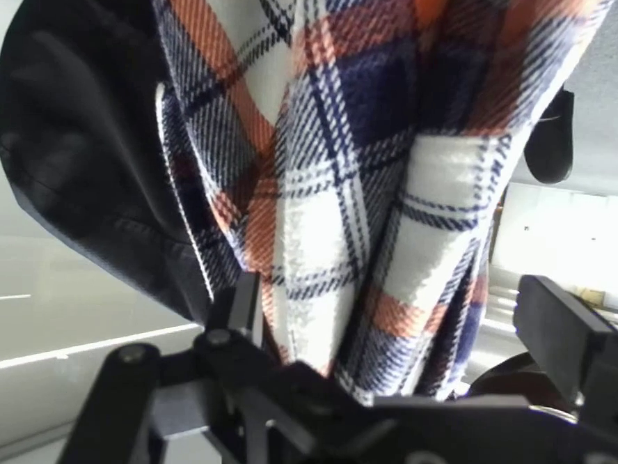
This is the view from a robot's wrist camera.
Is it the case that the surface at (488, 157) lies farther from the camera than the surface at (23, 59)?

No

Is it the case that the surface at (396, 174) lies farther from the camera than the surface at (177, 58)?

No

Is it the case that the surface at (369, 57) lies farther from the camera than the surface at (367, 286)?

No

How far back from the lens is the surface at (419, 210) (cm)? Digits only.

15.0

